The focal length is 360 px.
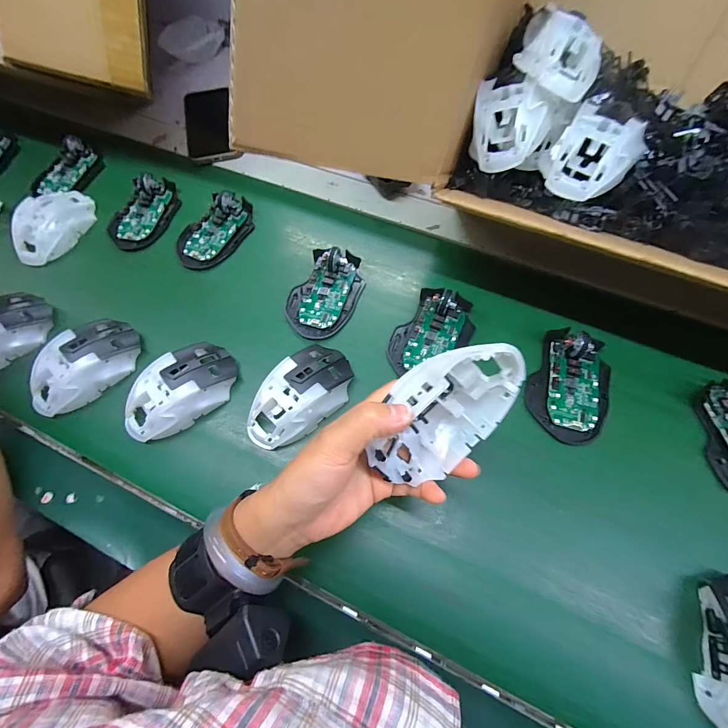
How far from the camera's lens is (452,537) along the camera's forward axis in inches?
11.91

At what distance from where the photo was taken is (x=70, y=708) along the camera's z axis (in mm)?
163

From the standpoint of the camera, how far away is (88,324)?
1.210 feet

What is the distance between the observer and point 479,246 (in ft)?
1.43

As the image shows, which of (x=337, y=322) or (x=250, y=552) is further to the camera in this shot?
(x=337, y=322)

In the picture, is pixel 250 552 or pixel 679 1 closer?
pixel 250 552

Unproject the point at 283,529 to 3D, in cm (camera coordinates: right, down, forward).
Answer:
(-5.0, 10.2, 21.5)

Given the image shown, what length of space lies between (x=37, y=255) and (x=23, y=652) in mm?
416

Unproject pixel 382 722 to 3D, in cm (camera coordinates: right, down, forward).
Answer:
(0.9, 17.1, 16.5)

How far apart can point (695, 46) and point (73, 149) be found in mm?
733

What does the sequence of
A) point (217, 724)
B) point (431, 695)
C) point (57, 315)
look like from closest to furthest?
point (217, 724) < point (431, 695) < point (57, 315)

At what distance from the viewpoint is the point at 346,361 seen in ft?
1.18

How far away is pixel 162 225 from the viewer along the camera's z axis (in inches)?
17.80

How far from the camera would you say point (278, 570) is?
0.739 ft

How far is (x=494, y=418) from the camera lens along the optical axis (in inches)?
9.63

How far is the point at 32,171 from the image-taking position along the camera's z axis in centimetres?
48.9

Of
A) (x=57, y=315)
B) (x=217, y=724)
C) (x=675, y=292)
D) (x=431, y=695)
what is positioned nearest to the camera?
(x=217, y=724)

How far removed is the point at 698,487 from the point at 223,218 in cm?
56.8

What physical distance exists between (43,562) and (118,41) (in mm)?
592

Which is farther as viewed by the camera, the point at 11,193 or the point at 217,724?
the point at 11,193

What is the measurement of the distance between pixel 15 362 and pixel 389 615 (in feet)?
1.48

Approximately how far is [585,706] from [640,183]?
1.362 feet

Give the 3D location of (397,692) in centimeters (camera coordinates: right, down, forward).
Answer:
(1.7, 16.7, 17.7)
